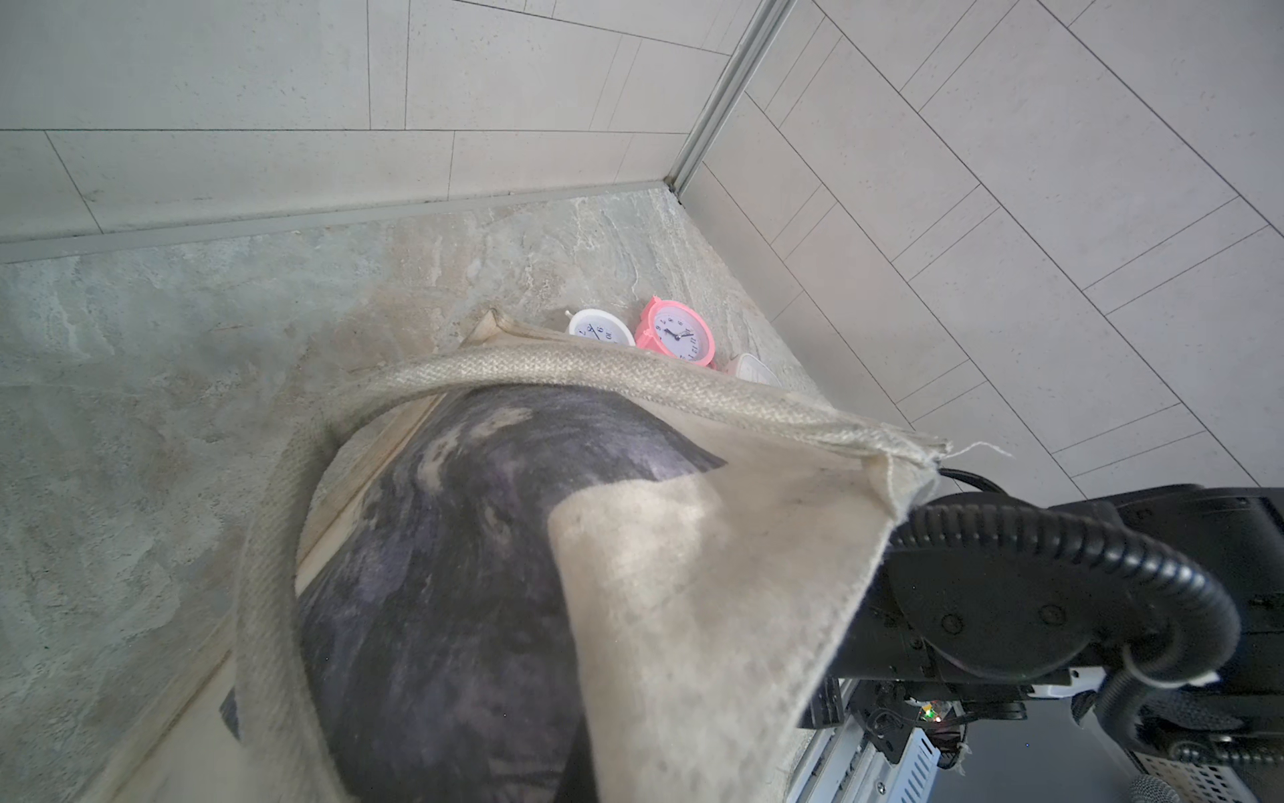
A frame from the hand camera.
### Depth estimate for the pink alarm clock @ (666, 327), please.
59.0 cm

